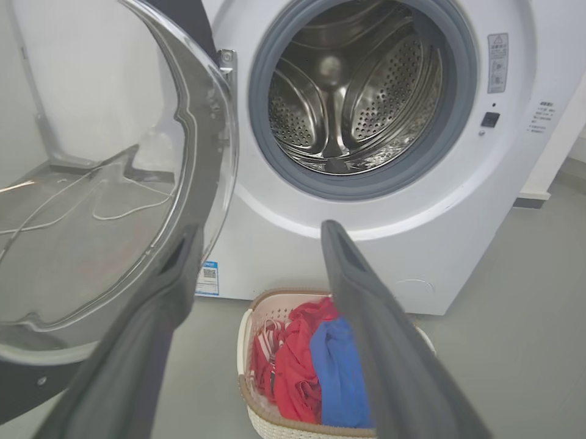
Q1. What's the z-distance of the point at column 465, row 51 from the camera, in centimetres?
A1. 41.4

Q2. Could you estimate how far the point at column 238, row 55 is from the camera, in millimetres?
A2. 420

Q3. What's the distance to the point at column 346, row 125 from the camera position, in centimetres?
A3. 86.5

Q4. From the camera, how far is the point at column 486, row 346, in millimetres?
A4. 701

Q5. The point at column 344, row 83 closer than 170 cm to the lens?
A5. yes

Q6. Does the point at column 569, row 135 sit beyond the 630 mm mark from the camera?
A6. yes

